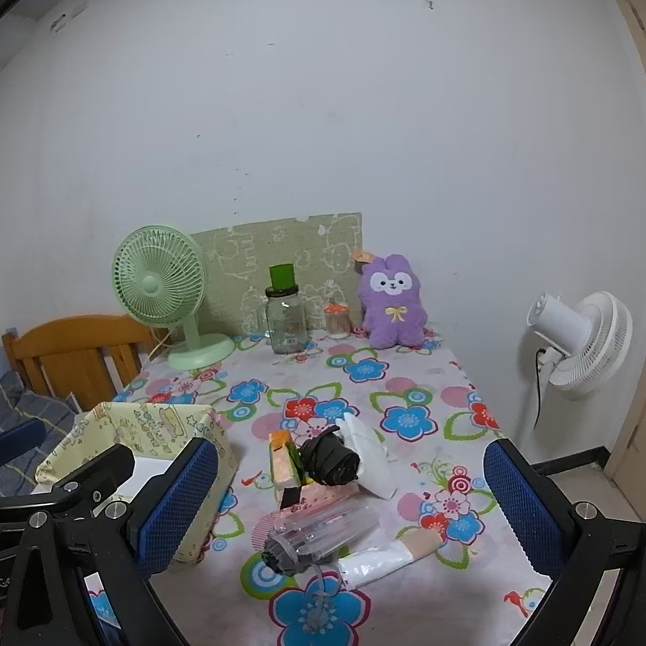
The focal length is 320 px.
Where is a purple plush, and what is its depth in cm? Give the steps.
Pixel: (388, 290)
Endpoints: (364, 306), (419, 298)
Size in the image = sqrt((419 - 364)**2 + (306 - 298)**2) = 56 px
Real size ~ 12.4 cm
Depth = focal length * real size / size in the image = 320 * 12.4 / 56 = 70.9 cm
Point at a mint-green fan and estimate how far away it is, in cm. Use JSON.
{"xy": [159, 278], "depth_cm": 53.2}
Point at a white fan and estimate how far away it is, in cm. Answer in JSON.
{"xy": [588, 339], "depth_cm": 61.0}
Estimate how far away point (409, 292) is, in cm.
68.4
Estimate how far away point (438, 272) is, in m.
0.773
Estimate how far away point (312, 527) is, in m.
0.234
